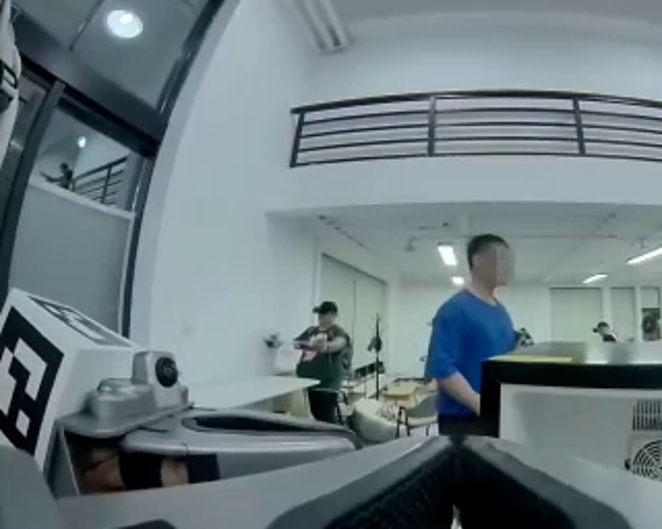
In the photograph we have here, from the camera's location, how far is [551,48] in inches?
98.60

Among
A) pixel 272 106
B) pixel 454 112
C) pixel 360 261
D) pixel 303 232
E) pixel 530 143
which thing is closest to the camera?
pixel 530 143

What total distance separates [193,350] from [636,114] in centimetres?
468.9

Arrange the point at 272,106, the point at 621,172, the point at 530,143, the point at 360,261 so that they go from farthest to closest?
the point at 360,261
the point at 272,106
the point at 530,143
the point at 621,172

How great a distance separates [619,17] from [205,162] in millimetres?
4467

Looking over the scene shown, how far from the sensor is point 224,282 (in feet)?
9.887

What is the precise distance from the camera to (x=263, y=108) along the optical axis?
3296 millimetres

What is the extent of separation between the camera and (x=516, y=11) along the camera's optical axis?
8.365 ft

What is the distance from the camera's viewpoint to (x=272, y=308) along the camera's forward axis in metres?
3.587

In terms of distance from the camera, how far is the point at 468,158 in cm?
260.1

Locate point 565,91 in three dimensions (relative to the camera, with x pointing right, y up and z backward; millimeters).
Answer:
(2177, 1856, -2344)

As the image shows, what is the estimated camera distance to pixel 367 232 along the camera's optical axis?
406.8 centimetres

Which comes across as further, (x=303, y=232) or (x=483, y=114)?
(x=303, y=232)

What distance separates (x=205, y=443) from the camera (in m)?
0.124

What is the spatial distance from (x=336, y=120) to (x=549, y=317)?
4.345m

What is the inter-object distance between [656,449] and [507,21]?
4196 millimetres

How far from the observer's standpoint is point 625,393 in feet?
0.537

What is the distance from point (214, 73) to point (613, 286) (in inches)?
236.51

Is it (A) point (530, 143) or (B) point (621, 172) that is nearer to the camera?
(B) point (621, 172)

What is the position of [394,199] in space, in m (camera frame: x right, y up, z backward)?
(0.557, 0.610, -2.868)

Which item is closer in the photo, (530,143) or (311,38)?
(530,143)

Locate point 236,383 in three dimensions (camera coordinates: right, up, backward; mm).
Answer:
(-872, -1018, -2806)

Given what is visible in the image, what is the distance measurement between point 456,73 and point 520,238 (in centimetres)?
208.9
